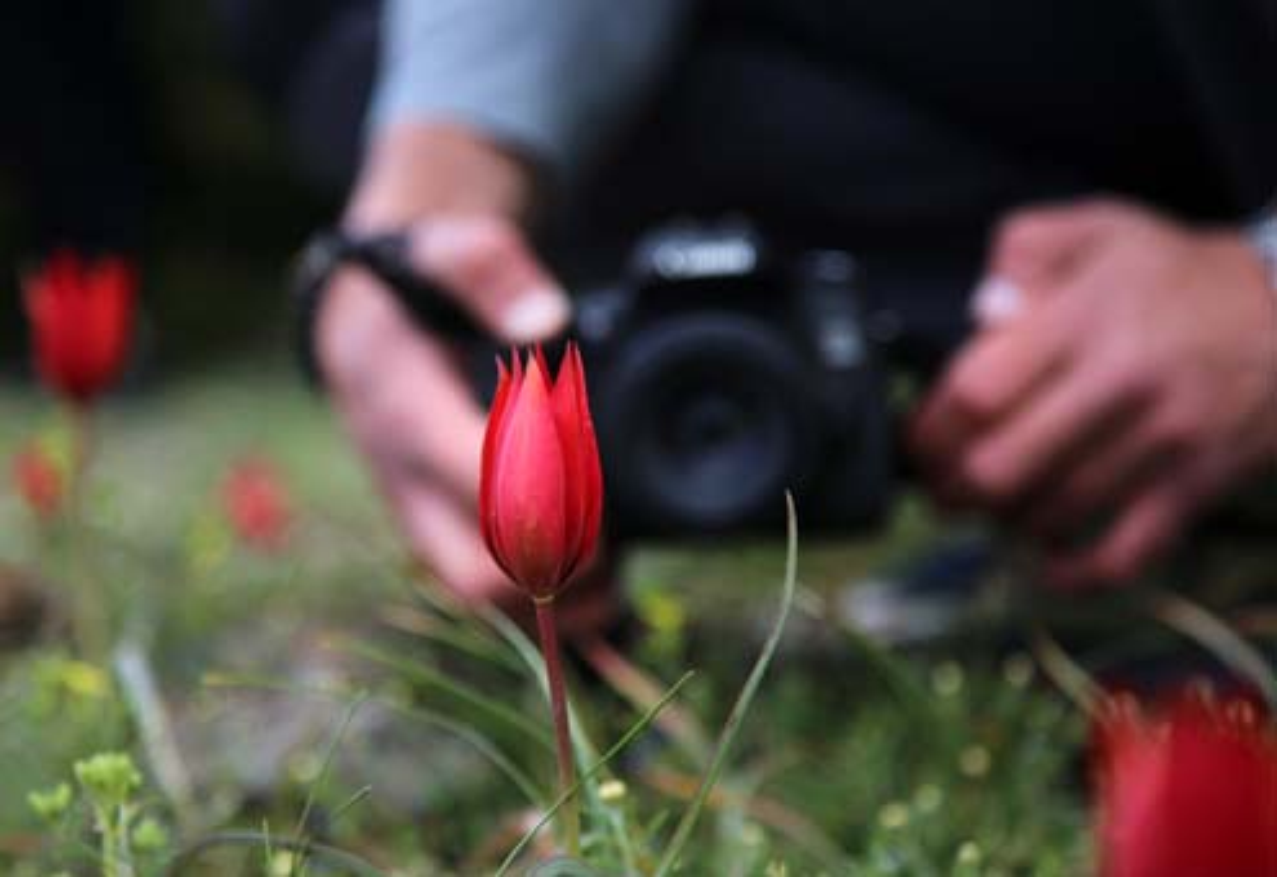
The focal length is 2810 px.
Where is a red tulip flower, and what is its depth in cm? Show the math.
Position in the image: (543, 509)
Opposite edges: (537, 349), (574, 855)
Apparent size = sqrt((574 - 537)^2 + (855 - 349)^2) = 507 px
Physical size ≈ 10.8 cm
Depth = focal length * physical size / apparent size = 2810 * 10.8 / 507 = 59.9 cm
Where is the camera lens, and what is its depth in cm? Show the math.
Position in the image: (705, 421)
Opposite edges: (651, 530), (754, 318)
Apparent size = sqrt((754 - 651)^2 + (530 - 318)^2) = 236 px
Physical size ≈ 7.8 cm
Depth = focal length * physical size / apparent size = 2810 * 7.8 / 236 = 92.9 cm
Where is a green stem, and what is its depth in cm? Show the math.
Position in the image: (561, 723)
Opposite edges: (545, 602), (576, 855)
Apparent size = sqrt((576 - 545)^2 + (855 - 602)^2) = 255 px
Physical size ≈ 5.6 cm
Depth = focal length * physical size / apparent size = 2810 * 5.6 / 255 = 61.7 cm
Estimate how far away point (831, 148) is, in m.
1.272
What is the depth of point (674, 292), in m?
0.937
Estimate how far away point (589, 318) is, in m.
0.945
